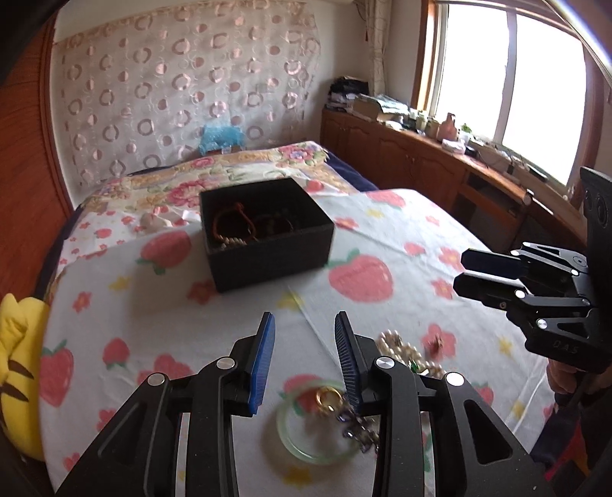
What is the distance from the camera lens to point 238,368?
0.075 metres

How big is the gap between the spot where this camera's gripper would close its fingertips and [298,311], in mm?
92

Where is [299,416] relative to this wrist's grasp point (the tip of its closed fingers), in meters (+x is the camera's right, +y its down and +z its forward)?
(-0.005, 0.082, 0.018)

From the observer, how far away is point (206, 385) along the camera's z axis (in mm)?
63

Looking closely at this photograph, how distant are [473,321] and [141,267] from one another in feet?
1.338

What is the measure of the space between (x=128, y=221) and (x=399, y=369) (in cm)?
102.5

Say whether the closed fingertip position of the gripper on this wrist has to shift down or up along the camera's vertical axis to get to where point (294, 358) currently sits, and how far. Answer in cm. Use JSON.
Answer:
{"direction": "down", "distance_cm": 4.8}

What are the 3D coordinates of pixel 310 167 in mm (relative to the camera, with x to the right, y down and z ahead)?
(24, -505, 1214)

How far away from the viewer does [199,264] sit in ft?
0.835

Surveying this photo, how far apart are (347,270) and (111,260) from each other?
0.317 m

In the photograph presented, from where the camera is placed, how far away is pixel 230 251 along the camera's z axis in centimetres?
19.7

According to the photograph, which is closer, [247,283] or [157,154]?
[247,283]

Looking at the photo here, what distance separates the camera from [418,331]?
0.211 meters

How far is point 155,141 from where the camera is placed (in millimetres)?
1449

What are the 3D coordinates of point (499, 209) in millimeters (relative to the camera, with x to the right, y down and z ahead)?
(1002, -262, 887)

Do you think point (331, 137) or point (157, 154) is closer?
point (157, 154)

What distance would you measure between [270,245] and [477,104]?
1950 millimetres

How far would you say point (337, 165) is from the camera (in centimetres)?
124.2

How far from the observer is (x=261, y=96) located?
162.9 centimetres

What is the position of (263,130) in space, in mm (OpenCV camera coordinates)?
(-375, -1151, 1837)

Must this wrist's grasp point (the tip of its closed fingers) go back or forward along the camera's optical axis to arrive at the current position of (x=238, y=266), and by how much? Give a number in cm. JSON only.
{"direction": "forward", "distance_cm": 8.1}

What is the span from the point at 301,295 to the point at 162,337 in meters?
0.145

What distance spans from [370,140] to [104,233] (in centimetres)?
176.9

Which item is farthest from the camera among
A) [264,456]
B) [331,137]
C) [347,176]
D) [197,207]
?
[331,137]

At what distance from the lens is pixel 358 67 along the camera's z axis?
167.8 centimetres

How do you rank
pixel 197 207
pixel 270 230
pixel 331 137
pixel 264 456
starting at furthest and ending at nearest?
1. pixel 331 137
2. pixel 197 207
3. pixel 270 230
4. pixel 264 456

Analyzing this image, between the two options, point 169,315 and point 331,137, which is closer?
point 169,315
